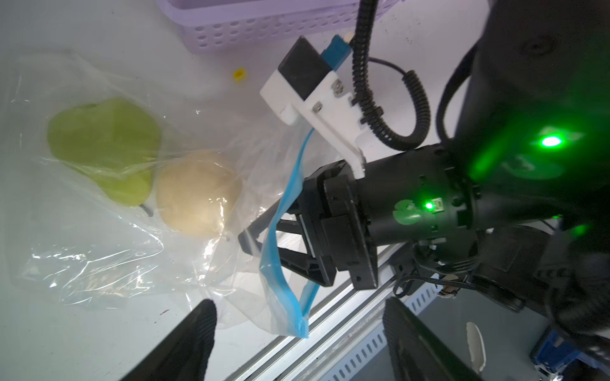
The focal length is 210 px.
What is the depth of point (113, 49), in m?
0.204
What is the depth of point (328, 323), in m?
0.315
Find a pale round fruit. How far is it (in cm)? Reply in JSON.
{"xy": [197, 191], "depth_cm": 19.7}
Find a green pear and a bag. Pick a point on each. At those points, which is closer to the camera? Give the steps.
Green pear: pixel (102, 145), depth ≈ 16.3 cm
Bag: pixel (83, 264), depth ≈ 21.3 cm
Compare the depths: 16.3 < 21.3
Closer to the camera: green pear
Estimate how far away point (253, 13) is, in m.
0.163
